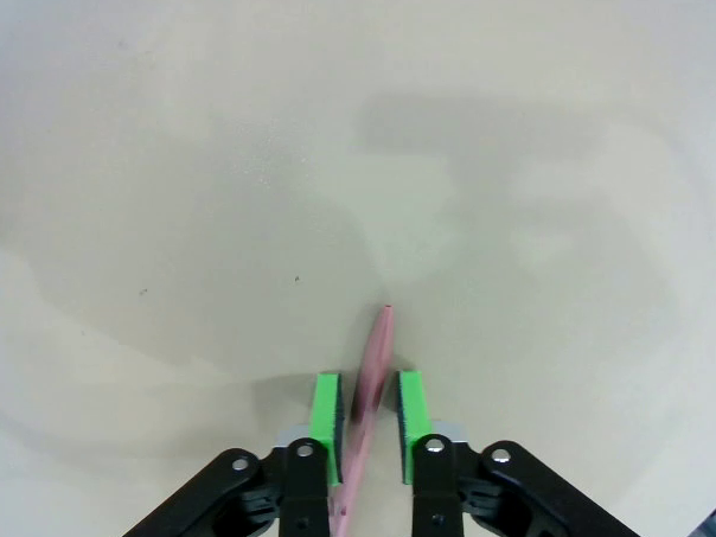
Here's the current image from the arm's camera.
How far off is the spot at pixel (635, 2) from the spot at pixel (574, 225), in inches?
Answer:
Around 3.6 inches.
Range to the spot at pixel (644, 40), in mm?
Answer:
Roughly 118 millimeters from the viewpoint.
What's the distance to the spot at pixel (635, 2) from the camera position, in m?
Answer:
The spot at pixel (635, 2) sits about 0.114 meters away.
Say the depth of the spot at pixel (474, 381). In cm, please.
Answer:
It's about 15.8 centimeters away.
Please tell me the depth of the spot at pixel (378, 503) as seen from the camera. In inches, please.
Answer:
About 7.0 inches from the camera.
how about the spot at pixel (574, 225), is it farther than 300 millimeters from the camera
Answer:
no
